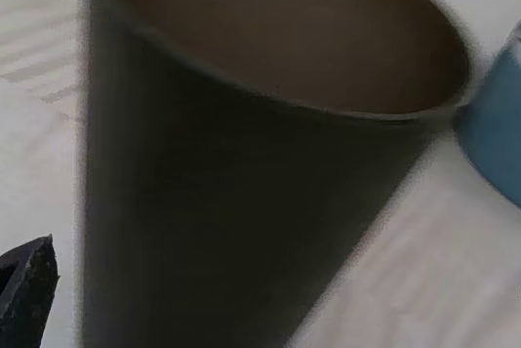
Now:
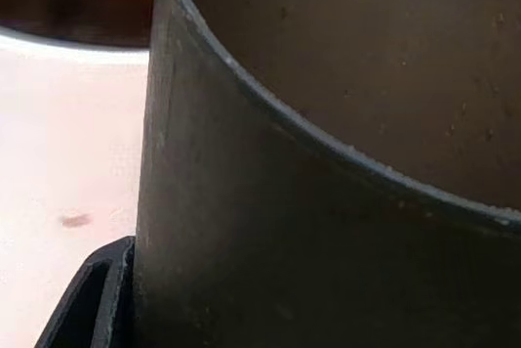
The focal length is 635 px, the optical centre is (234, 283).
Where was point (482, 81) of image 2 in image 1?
moved
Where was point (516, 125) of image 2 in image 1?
moved
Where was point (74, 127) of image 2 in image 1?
out of view
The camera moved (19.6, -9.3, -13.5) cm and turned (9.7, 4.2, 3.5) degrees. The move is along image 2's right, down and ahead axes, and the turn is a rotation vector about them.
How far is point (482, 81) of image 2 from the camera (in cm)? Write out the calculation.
Match in image 1: it moved, so can't triangulate
Depth by eye ~ 11.4 cm
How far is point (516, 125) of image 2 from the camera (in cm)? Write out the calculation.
Match in image 1: it moved, so can't triangulate
Depth by eye ~ 11.0 cm
